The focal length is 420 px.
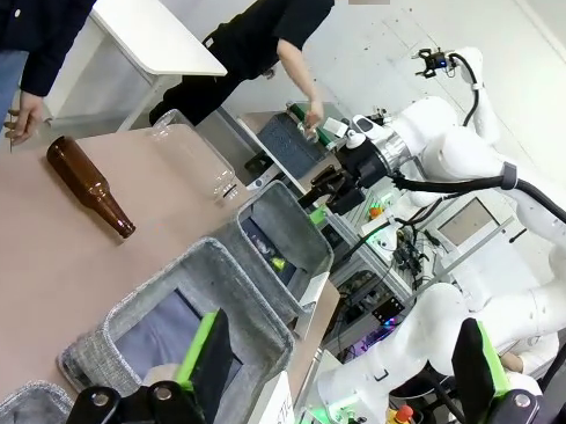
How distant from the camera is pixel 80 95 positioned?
2066 millimetres

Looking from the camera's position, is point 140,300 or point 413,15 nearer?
point 140,300

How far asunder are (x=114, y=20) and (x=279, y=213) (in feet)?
3.01

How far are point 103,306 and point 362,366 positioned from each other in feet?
1.98

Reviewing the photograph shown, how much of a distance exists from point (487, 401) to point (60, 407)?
347 millimetres

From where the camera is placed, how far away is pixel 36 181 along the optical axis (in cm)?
56.9

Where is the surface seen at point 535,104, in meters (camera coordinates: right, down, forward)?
(1.823, -0.799, 2.608)

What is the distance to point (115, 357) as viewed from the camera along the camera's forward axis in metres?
0.37

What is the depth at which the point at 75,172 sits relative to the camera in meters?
0.59

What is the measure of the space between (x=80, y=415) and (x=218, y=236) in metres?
0.63

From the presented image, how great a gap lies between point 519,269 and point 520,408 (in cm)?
213.2

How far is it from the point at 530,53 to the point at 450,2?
0.69 m

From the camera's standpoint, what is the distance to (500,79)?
2.66 metres

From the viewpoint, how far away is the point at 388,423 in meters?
0.95

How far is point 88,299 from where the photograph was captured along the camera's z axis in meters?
0.52

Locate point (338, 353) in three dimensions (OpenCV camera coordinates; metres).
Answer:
(0.289, 0.755, 2.134)

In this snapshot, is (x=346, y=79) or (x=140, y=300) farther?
(x=346, y=79)

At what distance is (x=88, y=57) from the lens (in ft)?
6.18

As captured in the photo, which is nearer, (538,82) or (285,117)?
(285,117)

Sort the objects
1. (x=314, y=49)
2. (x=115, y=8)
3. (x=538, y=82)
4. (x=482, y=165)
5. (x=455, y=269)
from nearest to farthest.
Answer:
(x=482, y=165) < (x=115, y=8) < (x=455, y=269) < (x=538, y=82) < (x=314, y=49)

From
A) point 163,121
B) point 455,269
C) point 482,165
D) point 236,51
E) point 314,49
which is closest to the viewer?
point 482,165

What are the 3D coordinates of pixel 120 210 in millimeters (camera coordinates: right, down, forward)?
(-253, -4, 623)

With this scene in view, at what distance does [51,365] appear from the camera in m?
0.41
